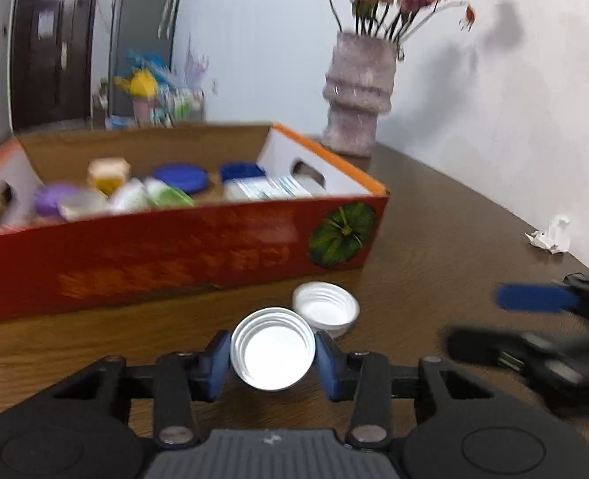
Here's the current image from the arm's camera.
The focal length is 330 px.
Compute the norm of the vector from the surface at 363,304 to the surface at 62,64.
Answer: Close to 475.0 centimetres.
Compute the norm of the vector from the surface at 344,392 to the surface at 248,63.
Answer: Close to 156.9 centimetres.
Compute the norm of the vector from the surface at 236,189 to the surface at 209,59.
Answer: Close to 186.7 centimetres.
Say which is more distant from the camera: the surface at 363,304 or the surface at 248,63.
Answer: The surface at 248,63 is the more distant one.
